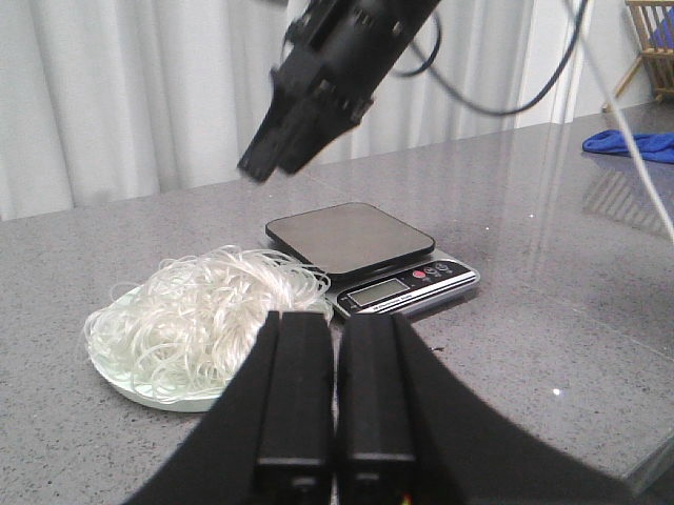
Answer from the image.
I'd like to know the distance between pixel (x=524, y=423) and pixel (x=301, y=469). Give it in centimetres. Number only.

31.3

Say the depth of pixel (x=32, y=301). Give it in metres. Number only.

0.477

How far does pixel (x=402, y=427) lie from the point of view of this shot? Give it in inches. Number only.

3.2

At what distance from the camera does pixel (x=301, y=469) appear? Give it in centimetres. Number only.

7.2

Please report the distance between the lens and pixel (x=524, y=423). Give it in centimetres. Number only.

34.1

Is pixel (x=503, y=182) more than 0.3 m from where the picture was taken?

yes

